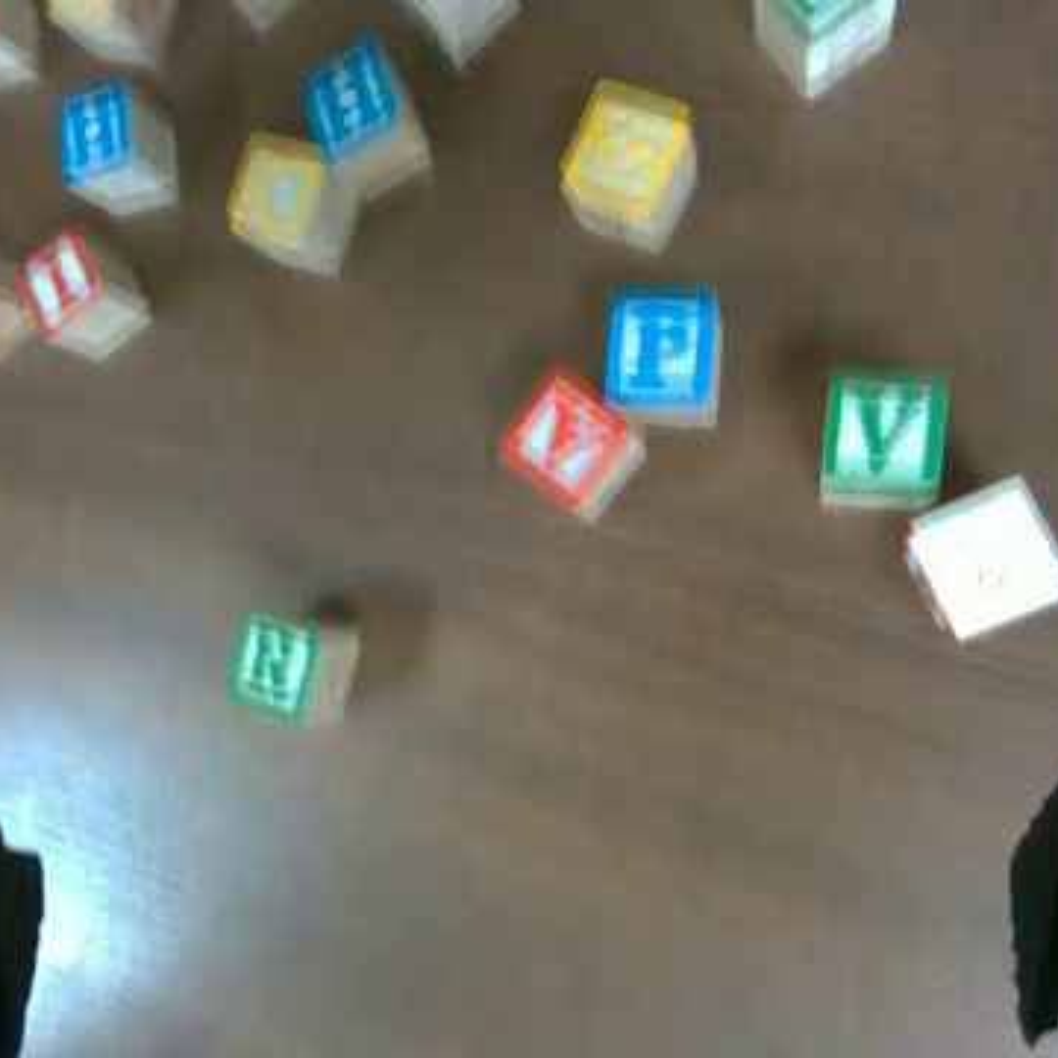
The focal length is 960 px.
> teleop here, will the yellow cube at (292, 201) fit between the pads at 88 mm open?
Yes
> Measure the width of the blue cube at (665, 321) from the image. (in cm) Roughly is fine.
3
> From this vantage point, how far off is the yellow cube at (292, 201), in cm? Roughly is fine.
33
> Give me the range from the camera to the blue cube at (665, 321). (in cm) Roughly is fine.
28
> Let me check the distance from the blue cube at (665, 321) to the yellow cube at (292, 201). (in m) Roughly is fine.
0.14
